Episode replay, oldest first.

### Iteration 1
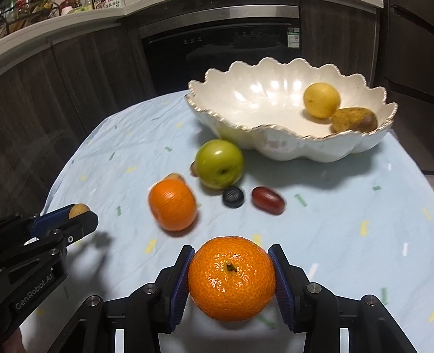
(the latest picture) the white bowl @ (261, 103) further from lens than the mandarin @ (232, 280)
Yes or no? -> yes

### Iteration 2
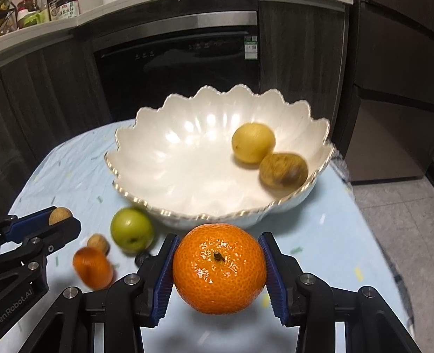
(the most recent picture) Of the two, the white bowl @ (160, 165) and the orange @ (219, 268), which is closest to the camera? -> the orange
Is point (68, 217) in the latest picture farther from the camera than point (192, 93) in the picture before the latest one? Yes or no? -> no
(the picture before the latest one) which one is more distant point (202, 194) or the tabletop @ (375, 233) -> point (202, 194)
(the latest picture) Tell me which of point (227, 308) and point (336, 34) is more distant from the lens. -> point (336, 34)
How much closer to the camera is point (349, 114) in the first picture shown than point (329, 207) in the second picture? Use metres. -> 0.033 m
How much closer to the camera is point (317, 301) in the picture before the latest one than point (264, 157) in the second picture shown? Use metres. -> 0.202 m
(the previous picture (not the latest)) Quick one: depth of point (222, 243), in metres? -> 0.097 m
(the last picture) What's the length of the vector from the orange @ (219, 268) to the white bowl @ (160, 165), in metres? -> 0.246 m
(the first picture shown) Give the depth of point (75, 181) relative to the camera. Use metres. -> 0.266 m
